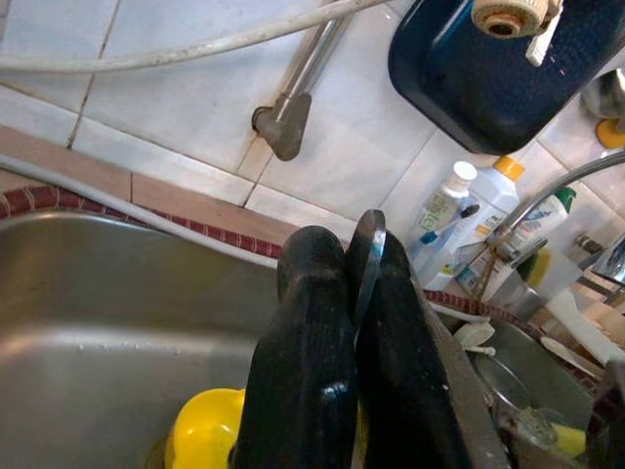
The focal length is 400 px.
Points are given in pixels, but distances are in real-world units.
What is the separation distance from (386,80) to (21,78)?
357 millimetres

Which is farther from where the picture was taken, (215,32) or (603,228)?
(603,228)

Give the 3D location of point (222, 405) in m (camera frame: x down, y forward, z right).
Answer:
(0.164, 0.381, -0.091)

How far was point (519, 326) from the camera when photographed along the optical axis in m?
0.768

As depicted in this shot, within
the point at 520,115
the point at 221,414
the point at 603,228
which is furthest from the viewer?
the point at 603,228

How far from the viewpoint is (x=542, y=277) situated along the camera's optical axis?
68.7 centimetres

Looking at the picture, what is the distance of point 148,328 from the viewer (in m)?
0.416

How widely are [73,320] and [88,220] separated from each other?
0.109 m

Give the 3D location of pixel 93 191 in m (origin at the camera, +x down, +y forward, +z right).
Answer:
(-0.038, 0.327, -0.187)

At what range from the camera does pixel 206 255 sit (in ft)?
1.285

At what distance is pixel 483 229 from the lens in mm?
565

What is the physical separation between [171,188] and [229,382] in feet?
0.750

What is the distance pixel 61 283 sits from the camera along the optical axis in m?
0.337

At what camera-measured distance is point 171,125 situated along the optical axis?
0.395 meters

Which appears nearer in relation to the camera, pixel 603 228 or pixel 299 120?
pixel 299 120

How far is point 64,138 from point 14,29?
9.1 cm

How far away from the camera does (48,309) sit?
345mm

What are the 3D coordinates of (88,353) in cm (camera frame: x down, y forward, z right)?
(11.2, 37.8, -22.0)

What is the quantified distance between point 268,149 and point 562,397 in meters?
0.689

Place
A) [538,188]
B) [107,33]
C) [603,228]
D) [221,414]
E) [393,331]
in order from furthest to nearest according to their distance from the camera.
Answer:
[603,228], [538,188], [221,414], [107,33], [393,331]

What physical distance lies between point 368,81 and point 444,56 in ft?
0.280

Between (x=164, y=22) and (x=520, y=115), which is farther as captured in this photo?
(x=520, y=115)

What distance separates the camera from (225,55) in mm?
373
